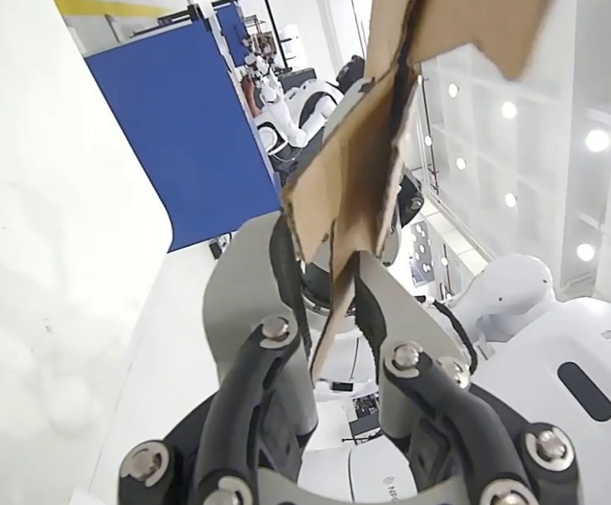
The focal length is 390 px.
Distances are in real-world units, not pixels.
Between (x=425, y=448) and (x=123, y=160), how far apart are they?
62.2 centimetres

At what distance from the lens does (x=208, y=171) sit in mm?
1244

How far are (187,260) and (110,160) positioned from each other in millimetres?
2241

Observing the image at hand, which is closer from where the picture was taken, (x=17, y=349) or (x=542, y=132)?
(x=17, y=349)

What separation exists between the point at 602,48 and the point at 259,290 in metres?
5.03

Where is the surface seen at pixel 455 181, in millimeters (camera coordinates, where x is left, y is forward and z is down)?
(-2817, 6950, -1333)

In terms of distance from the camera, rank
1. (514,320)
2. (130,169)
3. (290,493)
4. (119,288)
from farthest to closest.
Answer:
(130,169), (514,320), (119,288), (290,493)

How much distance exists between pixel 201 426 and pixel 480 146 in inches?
268.78

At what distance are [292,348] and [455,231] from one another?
24.185 ft

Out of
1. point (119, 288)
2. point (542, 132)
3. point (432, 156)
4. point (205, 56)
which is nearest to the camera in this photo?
point (119, 288)

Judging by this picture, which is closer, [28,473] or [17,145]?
[28,473]

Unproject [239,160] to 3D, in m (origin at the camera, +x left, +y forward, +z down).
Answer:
(0.201, 1.237, -0.286)

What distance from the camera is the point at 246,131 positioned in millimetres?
1197

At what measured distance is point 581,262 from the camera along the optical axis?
476.7 centimetres

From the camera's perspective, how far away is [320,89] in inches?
97.30

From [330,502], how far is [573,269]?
19.696ft

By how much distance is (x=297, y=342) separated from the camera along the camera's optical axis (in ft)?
0.31

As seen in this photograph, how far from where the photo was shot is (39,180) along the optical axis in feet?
1.36

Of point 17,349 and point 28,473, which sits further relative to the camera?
point 17,349

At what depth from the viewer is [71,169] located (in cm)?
47.4

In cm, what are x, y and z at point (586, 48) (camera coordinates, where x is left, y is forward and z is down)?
(-288.1, 352.1, -212.7)

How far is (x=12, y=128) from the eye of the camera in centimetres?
40.1

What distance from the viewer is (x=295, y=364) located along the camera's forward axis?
0.306 ft
